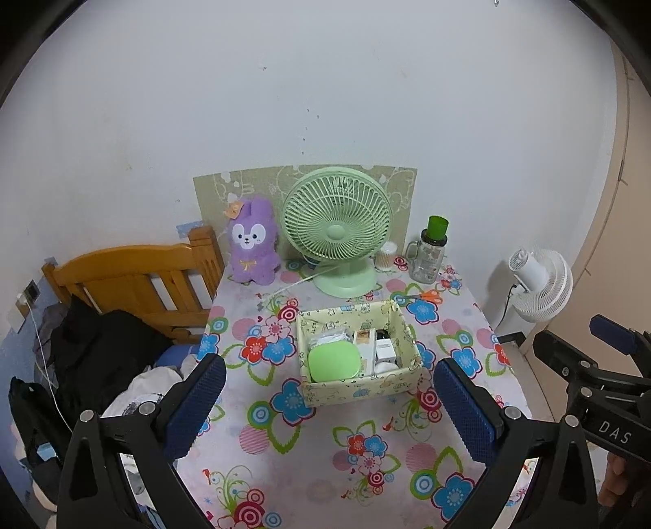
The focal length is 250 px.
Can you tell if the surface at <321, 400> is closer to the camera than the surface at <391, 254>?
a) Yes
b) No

a

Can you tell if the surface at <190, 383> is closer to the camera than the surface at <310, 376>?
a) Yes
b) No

a

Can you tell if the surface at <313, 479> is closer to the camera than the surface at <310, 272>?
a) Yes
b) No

a

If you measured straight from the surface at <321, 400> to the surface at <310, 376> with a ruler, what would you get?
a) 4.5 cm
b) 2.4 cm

a

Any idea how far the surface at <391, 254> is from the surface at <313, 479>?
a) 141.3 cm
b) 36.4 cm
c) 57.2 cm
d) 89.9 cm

c

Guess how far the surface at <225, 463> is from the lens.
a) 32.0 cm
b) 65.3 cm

a

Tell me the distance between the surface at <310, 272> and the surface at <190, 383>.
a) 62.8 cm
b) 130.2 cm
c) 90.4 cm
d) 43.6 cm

a

